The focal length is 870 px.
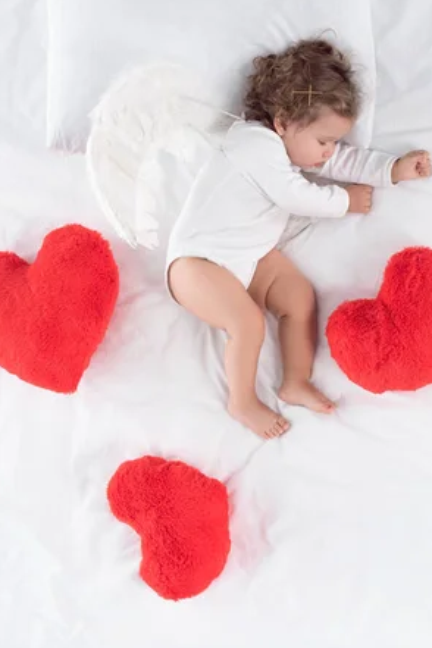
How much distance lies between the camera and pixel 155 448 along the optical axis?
53.0 inches

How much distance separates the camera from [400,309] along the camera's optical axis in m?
1.25

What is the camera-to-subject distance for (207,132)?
4.50 ft

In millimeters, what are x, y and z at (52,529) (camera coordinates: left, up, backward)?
(254, -319, -1359)

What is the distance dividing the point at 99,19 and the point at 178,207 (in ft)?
1.02

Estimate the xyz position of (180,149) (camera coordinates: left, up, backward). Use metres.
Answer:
(0.06, 0.28, -1.39)

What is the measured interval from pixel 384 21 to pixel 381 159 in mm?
234

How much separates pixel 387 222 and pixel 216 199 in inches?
10.5

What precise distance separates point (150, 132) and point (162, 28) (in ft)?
0.52

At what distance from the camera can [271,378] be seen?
4.45 ft

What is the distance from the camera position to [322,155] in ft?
4.34

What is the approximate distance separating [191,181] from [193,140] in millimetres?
64

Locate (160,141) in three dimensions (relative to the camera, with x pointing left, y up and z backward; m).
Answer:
(0.09, 0.29, -1.39)

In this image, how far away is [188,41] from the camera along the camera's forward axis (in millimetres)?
1330

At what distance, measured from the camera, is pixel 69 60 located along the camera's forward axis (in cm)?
137

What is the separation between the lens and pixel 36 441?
1.38m

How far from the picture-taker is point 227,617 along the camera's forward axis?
4.25ft

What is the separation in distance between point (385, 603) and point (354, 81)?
775mm
